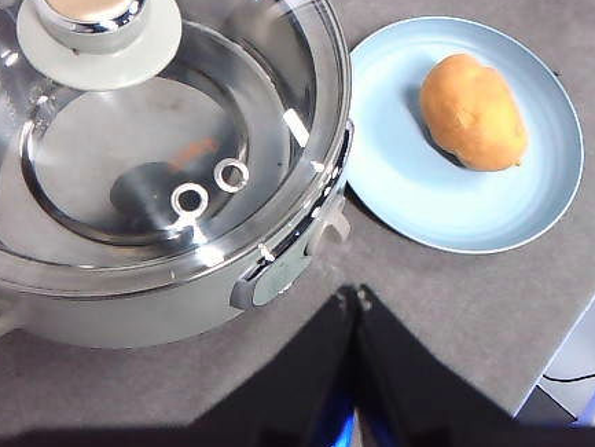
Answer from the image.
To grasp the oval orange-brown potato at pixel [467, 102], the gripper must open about 7cm.
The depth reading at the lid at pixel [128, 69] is 28cm.
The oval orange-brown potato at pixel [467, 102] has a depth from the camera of 45cm.
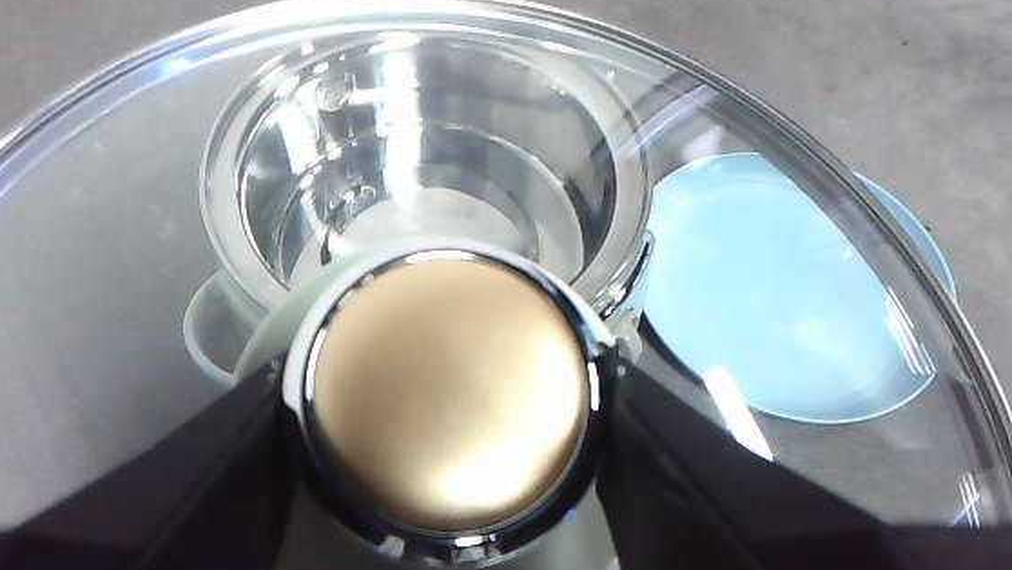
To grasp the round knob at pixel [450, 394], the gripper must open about 4cm.
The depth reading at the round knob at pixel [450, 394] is 11cm.
